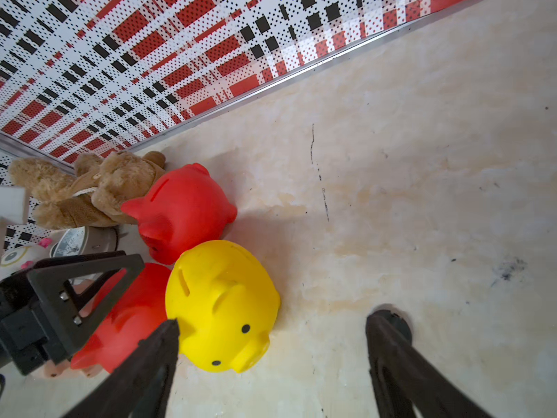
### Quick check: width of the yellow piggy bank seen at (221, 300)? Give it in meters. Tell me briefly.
The yellow piggy bank seen at (221, 300) is approximately 0.10 meters in width.

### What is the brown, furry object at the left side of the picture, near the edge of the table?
It is a brown teddy bear.

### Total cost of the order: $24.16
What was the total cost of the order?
$24.16

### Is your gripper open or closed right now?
Open

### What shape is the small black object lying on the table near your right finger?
Round

